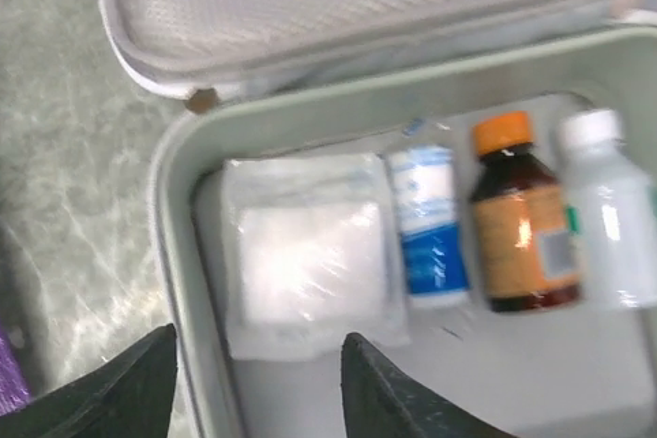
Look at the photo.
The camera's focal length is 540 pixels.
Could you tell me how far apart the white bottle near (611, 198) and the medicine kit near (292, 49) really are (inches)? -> 6.7
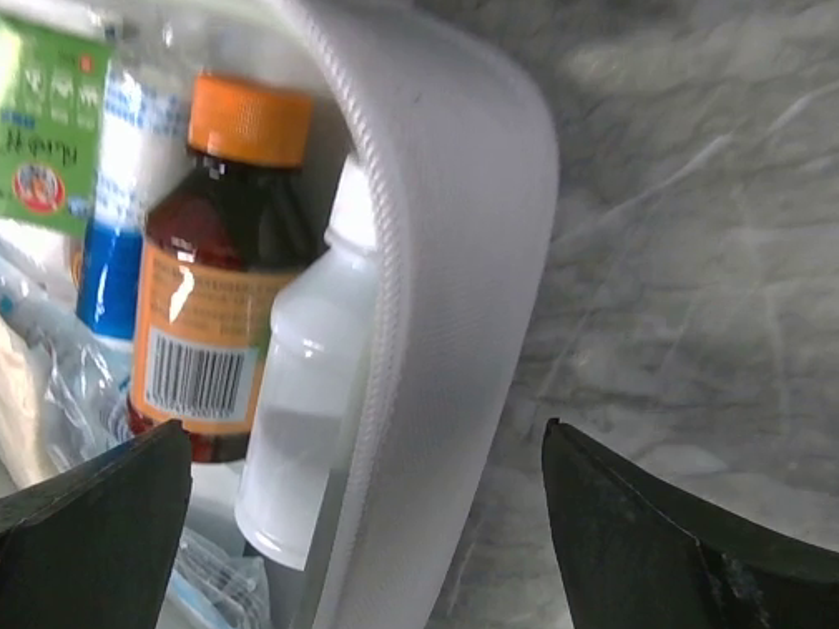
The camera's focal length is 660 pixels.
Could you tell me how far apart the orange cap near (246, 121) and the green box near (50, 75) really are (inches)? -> 3.0
